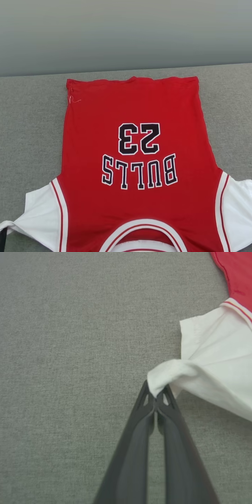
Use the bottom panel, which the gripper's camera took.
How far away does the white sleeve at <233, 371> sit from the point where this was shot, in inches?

4.4 inches

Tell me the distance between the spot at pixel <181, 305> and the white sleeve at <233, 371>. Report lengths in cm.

10.1 centimetres

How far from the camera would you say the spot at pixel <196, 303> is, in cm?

17.6 centimetres

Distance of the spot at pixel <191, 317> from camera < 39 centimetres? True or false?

True

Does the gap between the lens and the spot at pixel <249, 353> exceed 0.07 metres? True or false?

True

